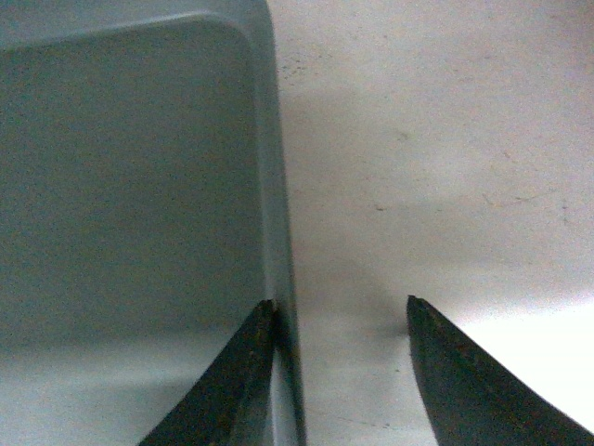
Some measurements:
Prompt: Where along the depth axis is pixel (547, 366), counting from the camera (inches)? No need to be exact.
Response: 4 in

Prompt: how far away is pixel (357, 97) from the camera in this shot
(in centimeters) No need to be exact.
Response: 12 cm

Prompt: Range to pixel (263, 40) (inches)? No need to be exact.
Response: 5 in

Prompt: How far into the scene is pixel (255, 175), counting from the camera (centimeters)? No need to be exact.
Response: 12 cm

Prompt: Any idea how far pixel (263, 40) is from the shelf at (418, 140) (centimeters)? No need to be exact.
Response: 6 cm

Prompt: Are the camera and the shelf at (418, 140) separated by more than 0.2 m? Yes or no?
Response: no

